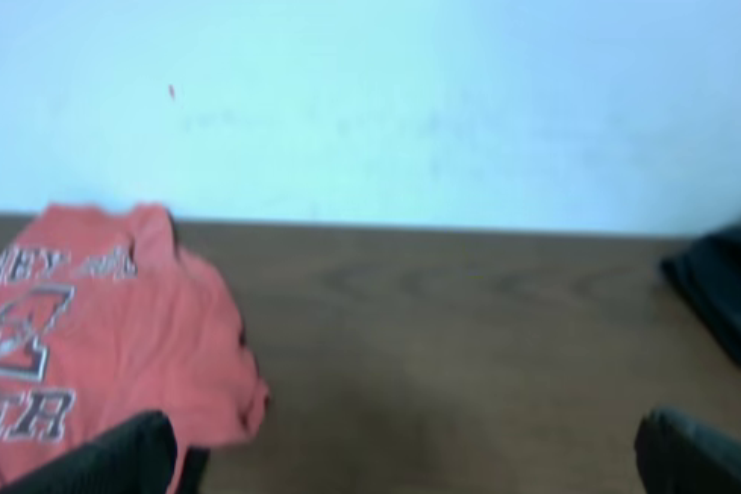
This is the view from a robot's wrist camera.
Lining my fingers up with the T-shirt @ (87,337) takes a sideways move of 0.285 meters to the left.
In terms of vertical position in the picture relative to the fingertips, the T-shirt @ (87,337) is further up.
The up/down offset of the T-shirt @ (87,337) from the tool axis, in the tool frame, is 0.178 meters down.
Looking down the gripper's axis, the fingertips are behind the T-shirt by 0.286 meters.
